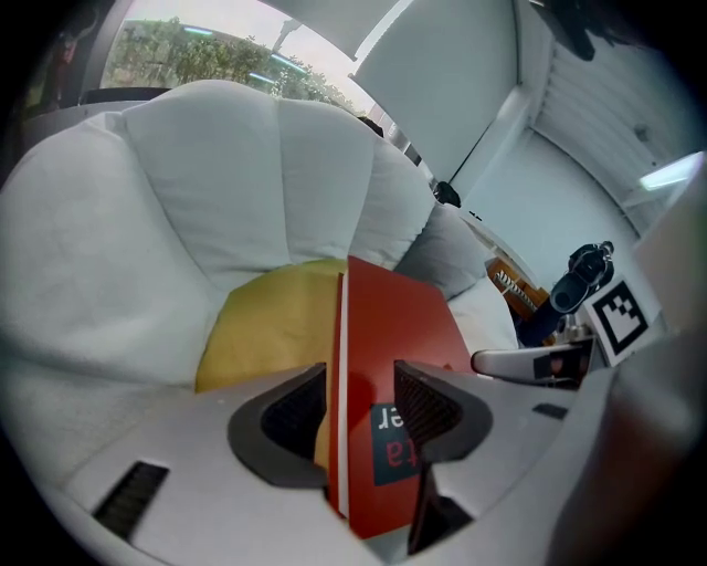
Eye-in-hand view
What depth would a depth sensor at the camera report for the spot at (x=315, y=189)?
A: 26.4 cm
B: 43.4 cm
A
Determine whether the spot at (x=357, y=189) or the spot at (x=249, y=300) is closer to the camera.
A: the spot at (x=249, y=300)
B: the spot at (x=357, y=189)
A
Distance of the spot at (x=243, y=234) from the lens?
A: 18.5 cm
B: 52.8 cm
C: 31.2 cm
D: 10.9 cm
A
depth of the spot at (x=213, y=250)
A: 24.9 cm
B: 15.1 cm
B
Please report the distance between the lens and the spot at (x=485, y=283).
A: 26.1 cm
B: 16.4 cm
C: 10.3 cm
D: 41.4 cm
D
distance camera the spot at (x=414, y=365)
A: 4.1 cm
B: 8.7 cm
B
